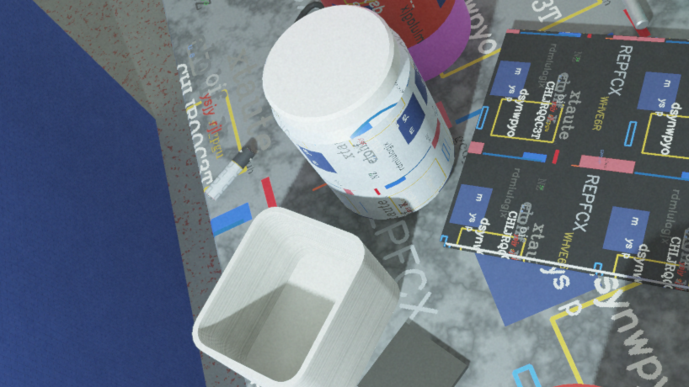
Operator: Distance of the tile at (412,370) from the lens? (Unit: inches)
Robot: 20.3
Operator: Distance of the battery at (229,173) from the lens? (Unit: inches)
Robot: 24.8
Operator: Distance of the bin at (294,306) from the lens? (Unit: inches)
Robot: 22.3
Operator: Distance of the surface at (453,222) from the lens? (Unit: inches)
Robot: 21.5
Operator: Distance of the surface at (143,334) from the lens? (Unit: inches)
Robot: 48.7
Operator: Distance of the jar at (360,111) from the lens? (Unit: inches)
Robot: 18.6
Operator: is the surface at (653,135) further away than 10 inches from cam
Reply YES or NO.
Robot: YES
